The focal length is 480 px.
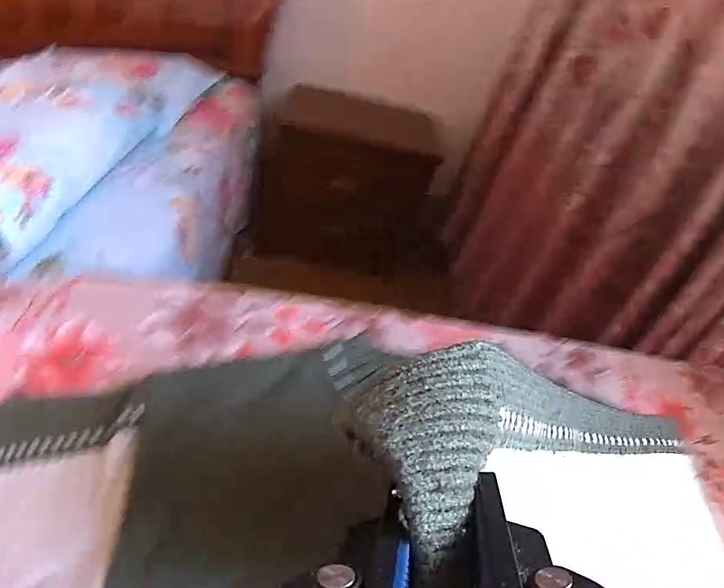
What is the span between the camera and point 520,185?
1156mm

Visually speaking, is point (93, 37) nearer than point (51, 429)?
No

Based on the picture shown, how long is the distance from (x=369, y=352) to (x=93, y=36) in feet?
4.880

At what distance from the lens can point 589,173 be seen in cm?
87.1

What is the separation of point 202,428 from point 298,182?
45.33 inches

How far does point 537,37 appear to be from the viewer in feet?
3.781

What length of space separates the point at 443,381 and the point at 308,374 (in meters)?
0.192

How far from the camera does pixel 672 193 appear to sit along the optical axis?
633 millimetres

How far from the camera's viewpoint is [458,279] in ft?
4.740

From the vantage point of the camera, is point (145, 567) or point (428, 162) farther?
point (428, 162)

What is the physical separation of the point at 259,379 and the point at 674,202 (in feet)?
2.207

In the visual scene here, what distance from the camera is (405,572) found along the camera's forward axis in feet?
0.259

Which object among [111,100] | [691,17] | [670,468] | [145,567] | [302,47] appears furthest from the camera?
[302,47]

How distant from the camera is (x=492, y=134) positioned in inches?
52.90

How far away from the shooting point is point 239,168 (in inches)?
46.62

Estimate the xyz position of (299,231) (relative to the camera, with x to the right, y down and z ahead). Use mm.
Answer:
(-189, -190, 1440)

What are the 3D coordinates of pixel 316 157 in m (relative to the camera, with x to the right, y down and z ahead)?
(-0.133, -0.379, 1.293)

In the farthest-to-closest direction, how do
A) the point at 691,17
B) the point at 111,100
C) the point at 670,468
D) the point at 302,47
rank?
the point at 302,47, the point at 111,100, the point at 691,17, the point at 670,468

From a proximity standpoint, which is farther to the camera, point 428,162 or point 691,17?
point 428,162

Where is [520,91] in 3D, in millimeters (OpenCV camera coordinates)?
(422, -586, 1221)

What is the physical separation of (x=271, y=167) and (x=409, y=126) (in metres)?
0.438

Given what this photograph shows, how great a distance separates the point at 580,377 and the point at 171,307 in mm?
349

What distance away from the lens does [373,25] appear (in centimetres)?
137.2
